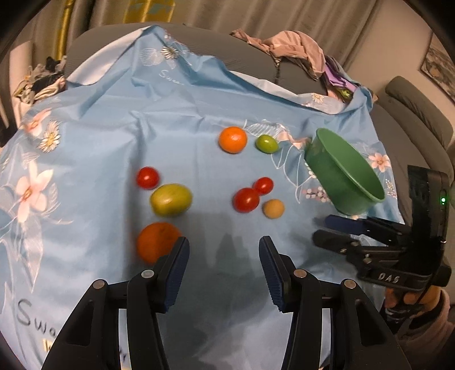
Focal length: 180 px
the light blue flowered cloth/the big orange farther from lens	light blue flowered cloth
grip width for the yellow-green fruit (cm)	5
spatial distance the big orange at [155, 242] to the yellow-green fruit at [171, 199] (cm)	5
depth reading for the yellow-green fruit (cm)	17
